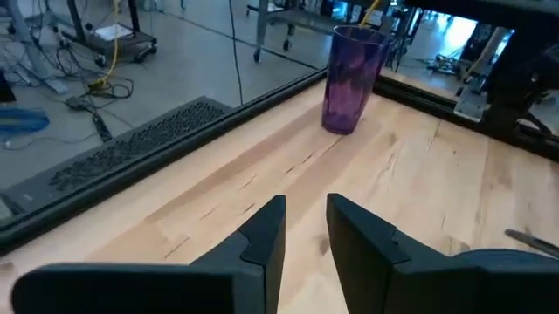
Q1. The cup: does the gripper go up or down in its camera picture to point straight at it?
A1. Up.

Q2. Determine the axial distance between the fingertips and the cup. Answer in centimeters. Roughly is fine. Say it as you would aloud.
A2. Thirty-four centimetres.

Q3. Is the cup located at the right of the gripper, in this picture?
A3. Yes.

